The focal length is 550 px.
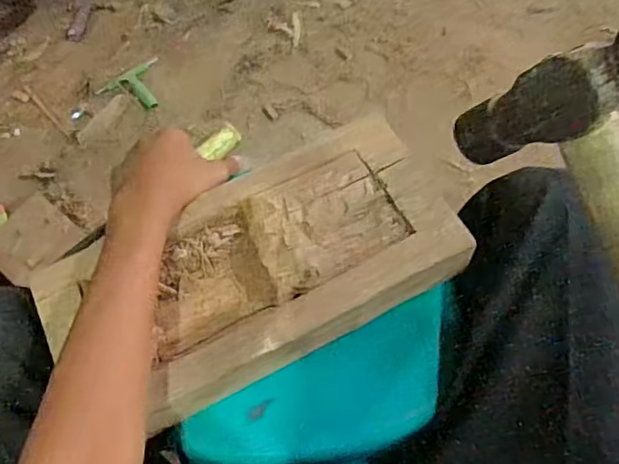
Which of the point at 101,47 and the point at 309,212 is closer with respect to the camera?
the point at 309,212

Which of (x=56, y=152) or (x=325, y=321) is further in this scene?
(x=56, y=152)

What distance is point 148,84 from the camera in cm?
118.7

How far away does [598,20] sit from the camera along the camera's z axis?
127.6cm

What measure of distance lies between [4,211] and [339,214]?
2.881ft

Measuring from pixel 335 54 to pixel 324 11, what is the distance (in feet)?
0.446

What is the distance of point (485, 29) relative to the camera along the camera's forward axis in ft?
4.153

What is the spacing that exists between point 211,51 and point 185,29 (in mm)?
99

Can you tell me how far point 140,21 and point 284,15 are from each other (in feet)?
1.117

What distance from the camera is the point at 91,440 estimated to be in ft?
0.881

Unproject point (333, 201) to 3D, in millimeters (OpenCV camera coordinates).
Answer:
(17, -23, 416)

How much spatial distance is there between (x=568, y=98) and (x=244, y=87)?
1028 mm

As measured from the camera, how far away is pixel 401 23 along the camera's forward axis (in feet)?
4.141

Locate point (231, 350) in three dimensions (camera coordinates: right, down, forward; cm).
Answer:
(-5.2, 7.8, 36.5)

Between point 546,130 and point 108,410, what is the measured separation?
0.249m

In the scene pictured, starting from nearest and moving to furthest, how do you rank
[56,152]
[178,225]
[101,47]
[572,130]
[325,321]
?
[572,130] < [325,321] < [178,225] < [56,152] < [101,47]

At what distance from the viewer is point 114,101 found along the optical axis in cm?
117.8

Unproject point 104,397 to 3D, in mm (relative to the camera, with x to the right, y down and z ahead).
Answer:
(-108, 87, 287)

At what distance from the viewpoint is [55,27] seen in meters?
1.287

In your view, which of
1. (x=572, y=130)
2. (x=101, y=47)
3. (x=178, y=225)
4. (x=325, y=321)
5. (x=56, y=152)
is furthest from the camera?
(x=101, y=47)

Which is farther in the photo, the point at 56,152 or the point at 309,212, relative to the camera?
the point at 56,152

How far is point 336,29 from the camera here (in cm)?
123.5

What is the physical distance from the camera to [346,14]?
1.259 metres
